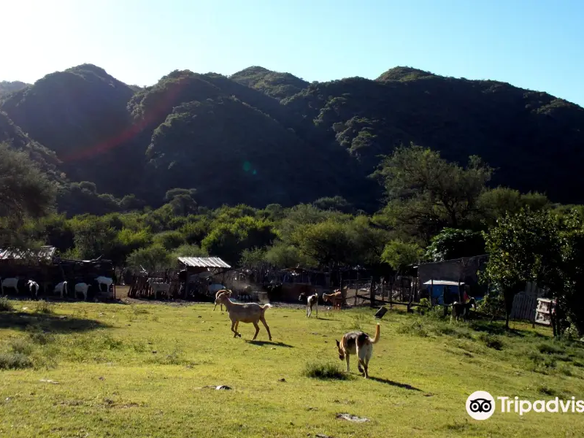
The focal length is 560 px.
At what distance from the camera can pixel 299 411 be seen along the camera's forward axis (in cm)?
898

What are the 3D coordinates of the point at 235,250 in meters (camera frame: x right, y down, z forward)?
(-7.17, 4.03, 71.01)

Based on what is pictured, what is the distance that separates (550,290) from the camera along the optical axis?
26620mm

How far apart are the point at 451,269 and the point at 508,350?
56.4ft

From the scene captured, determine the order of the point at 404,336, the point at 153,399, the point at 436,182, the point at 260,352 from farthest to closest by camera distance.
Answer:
the point at 436,182 > the point at 404,336 > the point at 260,352 > the point at 153,399

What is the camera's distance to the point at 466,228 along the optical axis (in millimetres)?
51358

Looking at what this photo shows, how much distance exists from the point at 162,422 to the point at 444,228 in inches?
1770

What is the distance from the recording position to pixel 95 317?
23927 mm

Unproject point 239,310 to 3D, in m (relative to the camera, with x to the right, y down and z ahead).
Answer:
(-1.75, 3.07, 18.75)

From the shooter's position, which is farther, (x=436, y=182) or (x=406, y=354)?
(x=436, y=182)

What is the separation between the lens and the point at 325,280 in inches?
1891

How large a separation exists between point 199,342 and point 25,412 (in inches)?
372

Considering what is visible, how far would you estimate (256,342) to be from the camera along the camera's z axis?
17.7 metres

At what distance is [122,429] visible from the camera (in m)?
7.38

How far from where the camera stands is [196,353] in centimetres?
1499

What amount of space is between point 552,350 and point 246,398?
52.4ft

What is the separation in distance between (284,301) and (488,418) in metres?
35.2

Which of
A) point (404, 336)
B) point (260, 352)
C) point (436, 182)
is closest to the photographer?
point (260, 352)

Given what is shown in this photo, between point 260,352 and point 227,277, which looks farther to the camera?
point 227,277

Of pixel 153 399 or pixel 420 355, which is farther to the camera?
pixel 420 355

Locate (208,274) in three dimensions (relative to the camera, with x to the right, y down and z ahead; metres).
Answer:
(-6.70, 4.42, 44.90)

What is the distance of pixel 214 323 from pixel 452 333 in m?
10.3

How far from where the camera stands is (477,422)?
9424 mm
